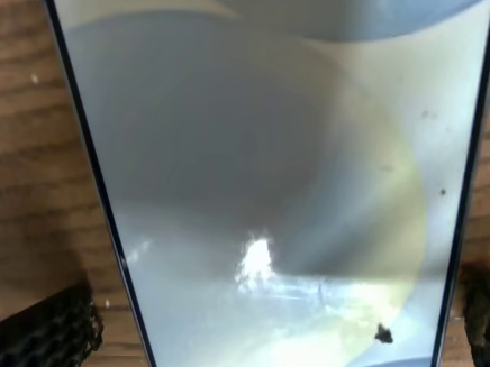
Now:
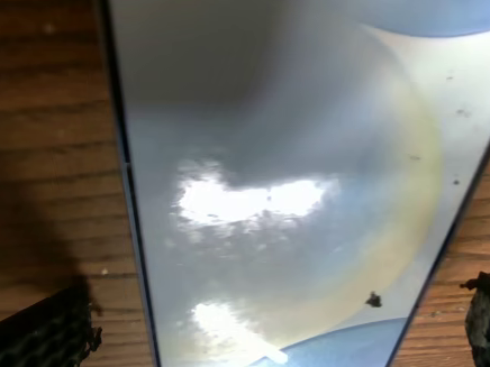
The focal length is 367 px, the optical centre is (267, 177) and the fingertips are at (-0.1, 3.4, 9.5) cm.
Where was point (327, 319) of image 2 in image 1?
[338, 357]
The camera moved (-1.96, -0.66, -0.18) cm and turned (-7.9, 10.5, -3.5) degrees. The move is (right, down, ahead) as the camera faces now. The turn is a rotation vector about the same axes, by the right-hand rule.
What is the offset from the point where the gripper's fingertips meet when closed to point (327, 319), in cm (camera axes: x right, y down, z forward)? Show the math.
Same point in image 1: (338, 357)
Lens distortion: small
Without the rotation = (338, 357) rotated by (7.9, -10.5, 3.5) degrees = (259, 297)
Parallax in x = 259 - 327 = -68 px
Pixels from centre = 259 - 267 = -8 px
Depth = (focal length * move right - pixels from centre * move ahead) / parallax = (367 * (-1.96) - (-8) * (-0.18)) / (-68) = (-719.32 - 1.44) / (-68) = -720.76 / (-68) = 10.6 cm
Right of the camera = (x - centre x) * depth / focal length = (327 - 267) * 10.6 / 367 = 1.7 cm
Down from the camera = (y - centre y) * depth / focal length = (319 - 177) * 10.6 / 367 = 4.1 cm
Offset = (right, down, depth) - fingertips = (1.7, 4.1, 10.6) - (-0.1, 3.4, 9.5) = (1.8, 0.7, 1.1) cm
If I closed now, would that point be between the fingertips? maybe
